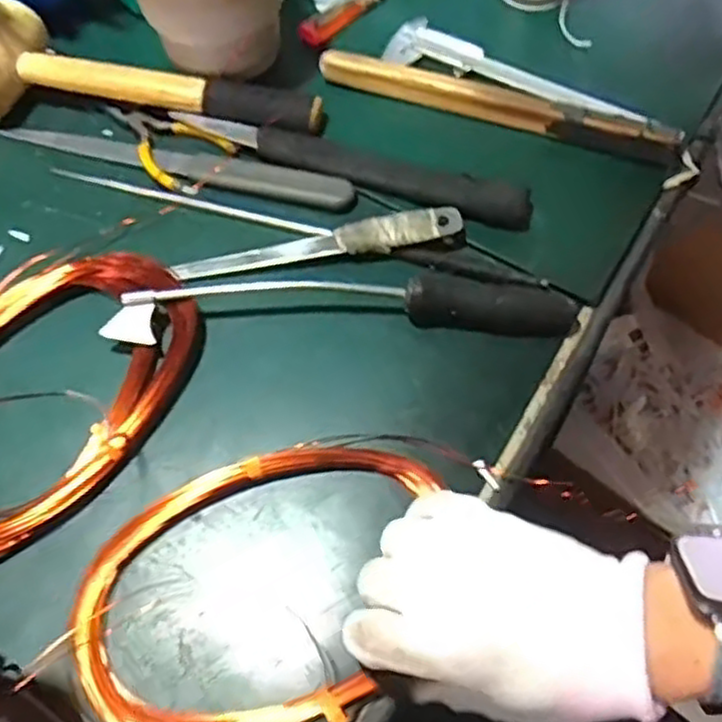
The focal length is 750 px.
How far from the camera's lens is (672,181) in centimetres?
51.8

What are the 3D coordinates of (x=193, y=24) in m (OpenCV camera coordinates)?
(-0.120, -0.241, 0.534)

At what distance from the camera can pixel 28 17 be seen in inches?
22.73

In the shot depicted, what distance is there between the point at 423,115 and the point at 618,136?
142 millimetres

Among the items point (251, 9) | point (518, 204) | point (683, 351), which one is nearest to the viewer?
point (518, 204)

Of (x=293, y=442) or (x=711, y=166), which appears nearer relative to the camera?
(x=293, y=442)

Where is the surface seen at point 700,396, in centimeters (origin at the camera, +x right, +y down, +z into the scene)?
(46.5, 4.9, 102.2)

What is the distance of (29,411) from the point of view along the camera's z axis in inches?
17.59

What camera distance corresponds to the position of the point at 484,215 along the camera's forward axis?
490 mm

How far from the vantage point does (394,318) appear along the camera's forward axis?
1.535 ft

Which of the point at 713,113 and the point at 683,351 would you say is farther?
the point at 683,351

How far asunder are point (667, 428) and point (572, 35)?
552mm

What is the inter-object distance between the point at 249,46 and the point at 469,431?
338mm

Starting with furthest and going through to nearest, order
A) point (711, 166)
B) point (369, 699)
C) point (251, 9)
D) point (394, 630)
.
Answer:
point (711, 166), point (251, 9), point (369, 699), point (394, 630)

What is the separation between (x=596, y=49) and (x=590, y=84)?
0.03m

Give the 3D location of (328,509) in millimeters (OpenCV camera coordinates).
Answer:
(-18, 83, 415)

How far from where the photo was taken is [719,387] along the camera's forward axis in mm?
1052

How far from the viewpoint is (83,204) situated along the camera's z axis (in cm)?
53.6

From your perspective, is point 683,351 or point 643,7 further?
point 683,351

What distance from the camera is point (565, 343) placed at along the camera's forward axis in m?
0.47

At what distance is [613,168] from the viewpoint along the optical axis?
524mm

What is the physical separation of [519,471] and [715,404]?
717mm

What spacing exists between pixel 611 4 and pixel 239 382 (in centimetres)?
43.1
